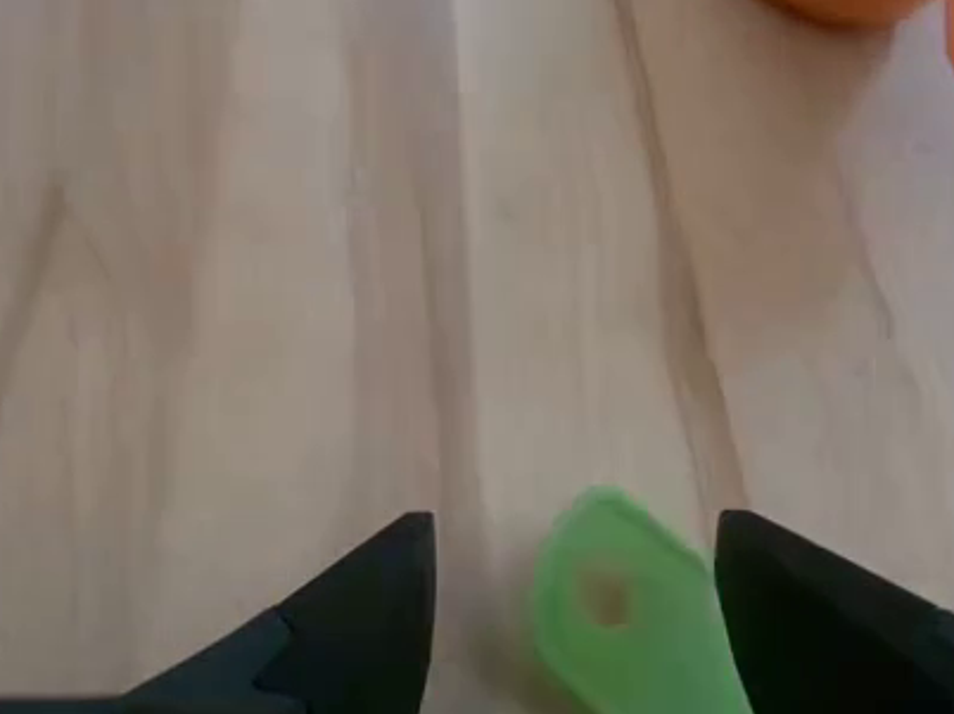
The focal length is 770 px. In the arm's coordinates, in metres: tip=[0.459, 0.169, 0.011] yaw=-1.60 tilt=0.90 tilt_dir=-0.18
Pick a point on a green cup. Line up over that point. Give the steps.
Green cup: at (651, 655)
Where the gripper would land: (554, 565)
Error right in the picture ≈ 0.015 m
Error up in the picture ≈ -0.013 m
Picture right, in the arm's axes = (cos(yaw), sin(yaw)) = (cos(-1.60), sin(-1.60)) = (-0.029, -1.000)
Picture up, in the arm's axes = (-sin(yaw), cos(yaw)) = (1.000, -0.029)
Move = error right × picture right + error up × picture up = 0.015 × (-0.029, -1.000) + (-0.013) × (1.000, -0.029) = (-0.013, -0.015) m
Goal = tip + move = (0.459, 0.169) + (-0.013, -0.015) = (0.446, 0.154) m
Distance to move = √((-0.013)² + (-0.015)²) = 0.01985 m
Lined up before the move (within 0.02 m)? 0.01985 < 0.02, so yes
